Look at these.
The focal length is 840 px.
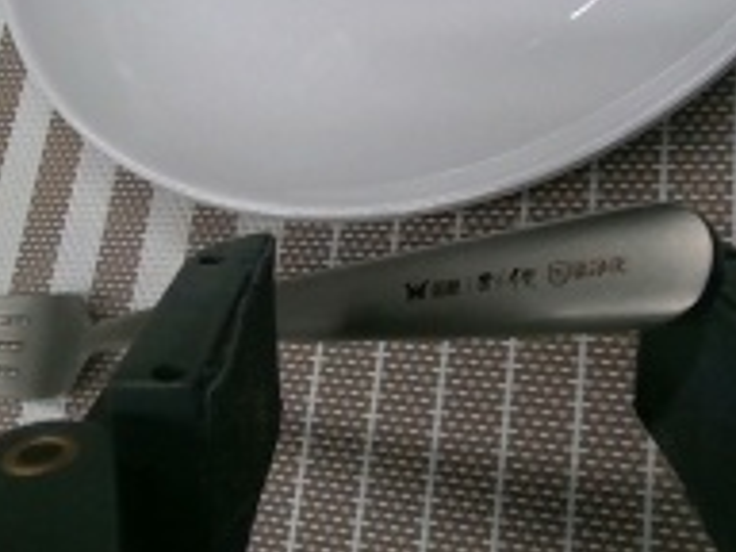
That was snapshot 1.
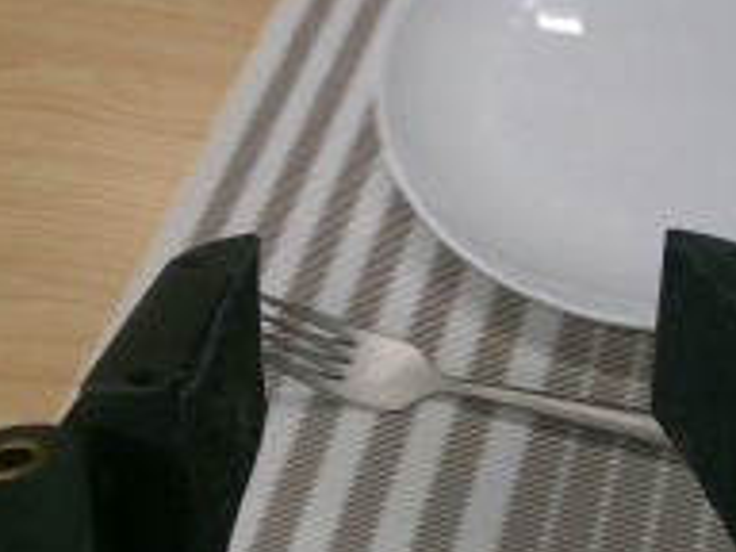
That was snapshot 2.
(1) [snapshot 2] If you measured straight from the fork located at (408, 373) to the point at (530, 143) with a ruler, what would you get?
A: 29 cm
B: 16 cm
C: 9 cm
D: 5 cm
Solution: C
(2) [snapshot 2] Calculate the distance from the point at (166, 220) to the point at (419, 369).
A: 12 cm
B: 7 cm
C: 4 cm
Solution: A
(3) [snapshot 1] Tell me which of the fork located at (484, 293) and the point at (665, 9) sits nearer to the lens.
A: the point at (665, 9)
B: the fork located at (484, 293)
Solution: B
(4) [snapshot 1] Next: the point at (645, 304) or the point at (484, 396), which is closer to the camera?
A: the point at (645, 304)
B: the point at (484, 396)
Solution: A
